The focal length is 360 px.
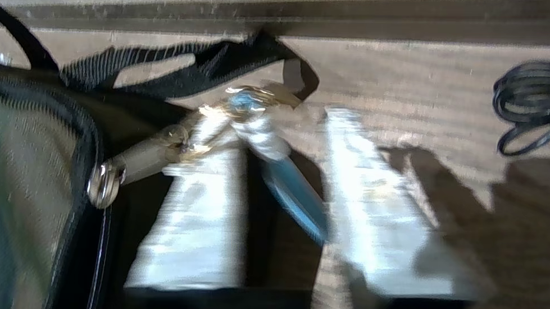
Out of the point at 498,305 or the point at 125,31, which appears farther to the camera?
the point at 125,31

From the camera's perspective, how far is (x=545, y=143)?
21.4 cm

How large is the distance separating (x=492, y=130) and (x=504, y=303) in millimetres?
101

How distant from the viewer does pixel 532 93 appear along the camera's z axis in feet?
0.703

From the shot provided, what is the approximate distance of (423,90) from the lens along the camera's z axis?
0.238 m

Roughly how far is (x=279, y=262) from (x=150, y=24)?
21.0 cm

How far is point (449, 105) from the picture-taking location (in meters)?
0.233

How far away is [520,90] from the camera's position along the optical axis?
0.711 feet

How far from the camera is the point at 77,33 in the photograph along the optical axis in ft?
1.126

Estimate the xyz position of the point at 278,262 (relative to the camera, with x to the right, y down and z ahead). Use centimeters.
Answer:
(0.2, 7.3, 25.0)

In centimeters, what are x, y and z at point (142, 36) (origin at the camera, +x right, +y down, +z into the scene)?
(-11.9, -10.5, 31.1)

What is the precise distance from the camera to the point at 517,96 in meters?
0.218

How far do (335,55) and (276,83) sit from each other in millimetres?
46

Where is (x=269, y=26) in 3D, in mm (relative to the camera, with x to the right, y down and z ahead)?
(-4, -88, 245)

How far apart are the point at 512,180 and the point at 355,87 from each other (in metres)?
0.109

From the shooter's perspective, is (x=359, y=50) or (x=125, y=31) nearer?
(x=359, y=50)

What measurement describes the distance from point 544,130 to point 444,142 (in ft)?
0.166

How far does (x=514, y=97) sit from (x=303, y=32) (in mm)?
134

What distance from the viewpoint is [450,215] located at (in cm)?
23.4

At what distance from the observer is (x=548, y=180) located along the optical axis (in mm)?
214
